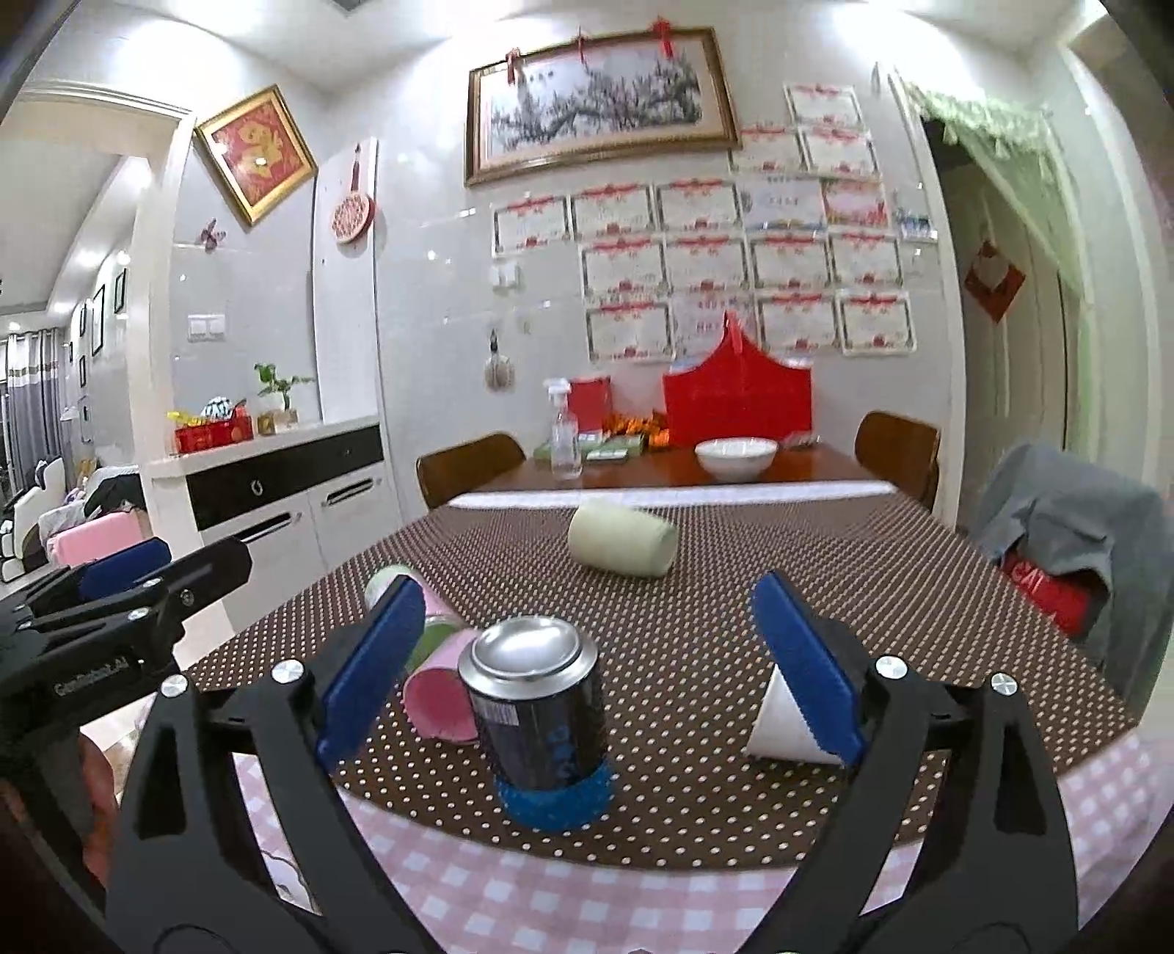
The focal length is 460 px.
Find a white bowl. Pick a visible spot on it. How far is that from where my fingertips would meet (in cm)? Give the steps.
Where the fingertips would meet: at (593, 578), depth ≈ 12.9 cm
White bowl: at (731, 459), depth ≈ 82.0 cm
Forward = object depth - fingertip depth = 82.0 - 12.9 = 69.1 cm
Right of the fingertips ≈ 26.4 cm
Down from the fingertips ≈ -2.7 cm
Total distance = √(forward² + right² + down²) = √(69.1² + 26.4² + (-2.7)²) = 74.0 cm
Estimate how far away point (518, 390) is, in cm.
152.1
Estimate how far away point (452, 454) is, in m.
1.078
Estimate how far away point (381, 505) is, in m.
1.626
